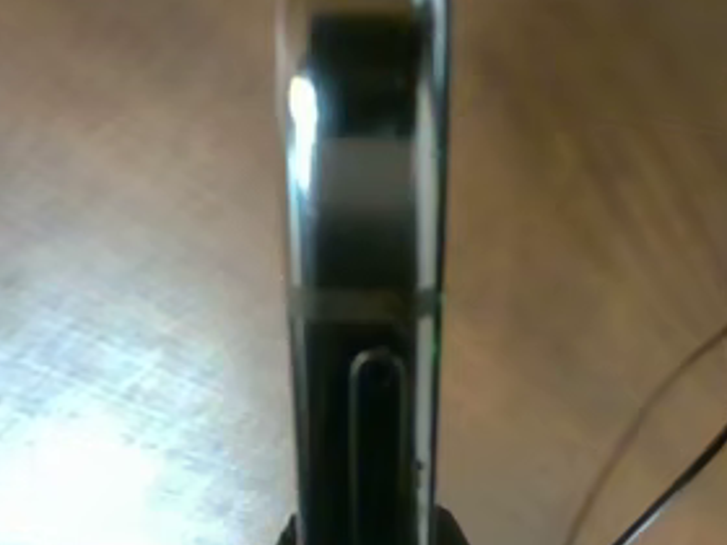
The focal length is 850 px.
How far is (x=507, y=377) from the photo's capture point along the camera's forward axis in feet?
0.967

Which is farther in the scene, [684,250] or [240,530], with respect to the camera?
[684,250]

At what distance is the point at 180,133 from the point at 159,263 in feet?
0.109

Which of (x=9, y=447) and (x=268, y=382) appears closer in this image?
(x=9, y=447)

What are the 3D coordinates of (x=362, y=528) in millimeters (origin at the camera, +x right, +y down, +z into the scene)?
(0, 19, 64)

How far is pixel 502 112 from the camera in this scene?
23.3 cm

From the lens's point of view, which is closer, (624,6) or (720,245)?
(624,6)

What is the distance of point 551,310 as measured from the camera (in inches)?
11.32

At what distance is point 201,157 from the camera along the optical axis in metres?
0.196

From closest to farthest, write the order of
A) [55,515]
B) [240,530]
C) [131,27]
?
[131,27] → [55,515] → [240,530]

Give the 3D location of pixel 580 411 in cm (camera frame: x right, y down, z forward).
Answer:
(8.5, 5.4, 32.8)

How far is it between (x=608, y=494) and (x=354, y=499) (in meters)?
0.342

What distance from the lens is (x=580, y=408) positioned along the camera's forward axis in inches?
12.89

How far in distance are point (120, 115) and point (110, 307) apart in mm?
48

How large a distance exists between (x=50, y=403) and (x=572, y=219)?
0.537 ft

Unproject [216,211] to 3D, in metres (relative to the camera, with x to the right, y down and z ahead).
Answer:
(-0.035, -0.015, 0.205)

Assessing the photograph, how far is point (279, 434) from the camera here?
0.833 feet

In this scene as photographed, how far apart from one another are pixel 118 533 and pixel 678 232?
21.2 centimetres

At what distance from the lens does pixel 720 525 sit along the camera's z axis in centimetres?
45.8

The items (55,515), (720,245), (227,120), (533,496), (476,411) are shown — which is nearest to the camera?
(227,120)

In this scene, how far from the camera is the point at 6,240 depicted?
183 mm

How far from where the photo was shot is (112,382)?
0.215m

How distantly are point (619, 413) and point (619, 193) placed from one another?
0.366ft
